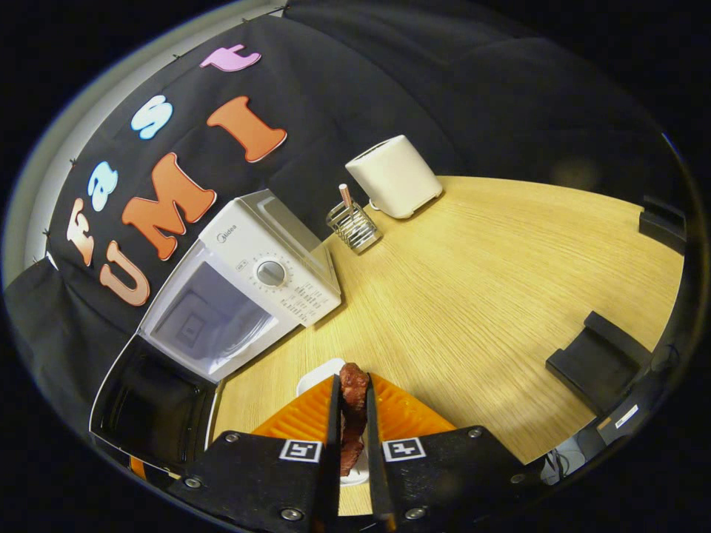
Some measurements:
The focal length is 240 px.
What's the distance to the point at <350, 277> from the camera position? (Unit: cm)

43.1 centimeters

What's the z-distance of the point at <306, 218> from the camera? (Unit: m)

0.741 meters

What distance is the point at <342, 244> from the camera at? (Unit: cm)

59.8 centimeters

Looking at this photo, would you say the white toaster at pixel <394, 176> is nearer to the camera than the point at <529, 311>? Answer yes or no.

no

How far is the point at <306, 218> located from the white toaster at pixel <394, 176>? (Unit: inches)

16.6 inches

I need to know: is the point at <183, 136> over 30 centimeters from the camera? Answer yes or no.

yes

